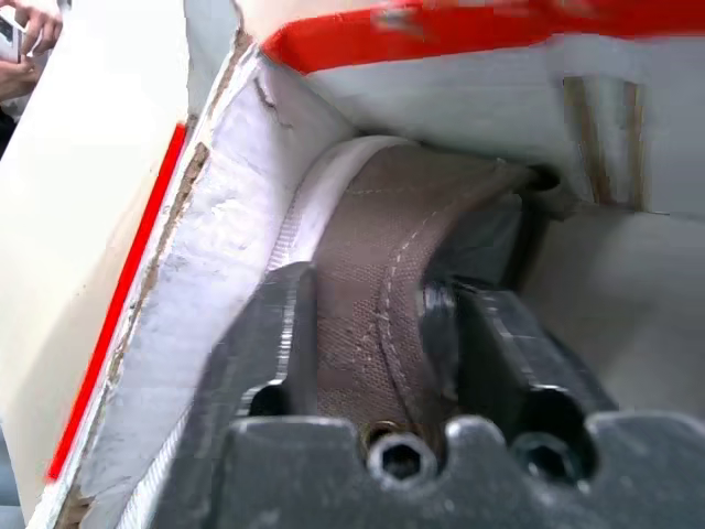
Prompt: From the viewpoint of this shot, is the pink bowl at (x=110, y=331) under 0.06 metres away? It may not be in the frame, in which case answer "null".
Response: null

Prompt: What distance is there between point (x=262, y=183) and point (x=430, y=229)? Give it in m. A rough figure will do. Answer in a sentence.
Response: The distance of point (x=262, y=183) from point (x=430, y=229) is about 0.04 metres.

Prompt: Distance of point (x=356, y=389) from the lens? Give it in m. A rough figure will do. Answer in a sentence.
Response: The distance from the camera to point (x=356, y=389) comes out to 0.09 metres.

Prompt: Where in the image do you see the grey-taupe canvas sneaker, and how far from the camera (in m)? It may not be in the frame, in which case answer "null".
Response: (x=407, y=241), 0.09 metres

